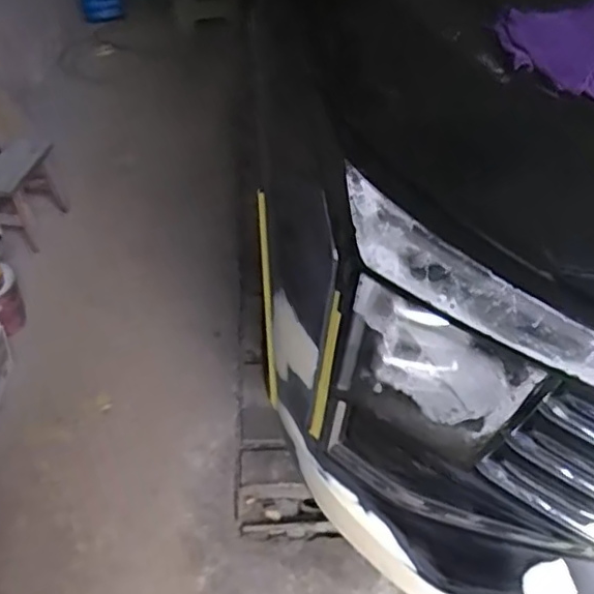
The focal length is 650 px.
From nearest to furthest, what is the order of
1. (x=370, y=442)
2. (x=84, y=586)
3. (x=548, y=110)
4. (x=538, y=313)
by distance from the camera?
(x=538, y=313) < (x=548, y=110) < (x=370, y=442) < (x=84, y=586)

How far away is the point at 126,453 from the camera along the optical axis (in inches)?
63.28

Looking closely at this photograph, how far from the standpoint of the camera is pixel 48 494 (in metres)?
1.54

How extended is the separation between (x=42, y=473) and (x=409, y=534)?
93.3 centimetres

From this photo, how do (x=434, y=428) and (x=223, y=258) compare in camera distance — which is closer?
(x=434, y=428)

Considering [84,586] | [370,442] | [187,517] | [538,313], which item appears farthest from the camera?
[187,517]

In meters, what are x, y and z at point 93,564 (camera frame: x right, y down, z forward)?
(-0.396, 0.520, 1.306)

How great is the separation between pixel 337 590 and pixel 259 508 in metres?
0.25

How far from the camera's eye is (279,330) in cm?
110.5

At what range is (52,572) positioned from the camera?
1.30 metres

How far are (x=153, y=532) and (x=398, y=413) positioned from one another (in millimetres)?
801

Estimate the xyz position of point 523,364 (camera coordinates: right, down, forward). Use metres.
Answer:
(0.253, 0.075, 0.736)

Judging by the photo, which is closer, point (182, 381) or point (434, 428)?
point (434, 428)

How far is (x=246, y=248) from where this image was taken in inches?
80.30

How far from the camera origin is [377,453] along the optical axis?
40.45 inches

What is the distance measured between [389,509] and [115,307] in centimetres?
126.0

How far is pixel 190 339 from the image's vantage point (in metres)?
1.96

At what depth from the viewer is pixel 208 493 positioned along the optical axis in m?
1.55

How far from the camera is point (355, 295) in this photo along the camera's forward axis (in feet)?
2.72

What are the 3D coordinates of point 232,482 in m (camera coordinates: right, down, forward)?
(-0.152, 0.435, 1.564)

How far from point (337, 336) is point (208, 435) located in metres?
0.84

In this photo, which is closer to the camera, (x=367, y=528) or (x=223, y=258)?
(x=367, y=528)

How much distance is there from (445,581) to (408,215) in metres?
0.56
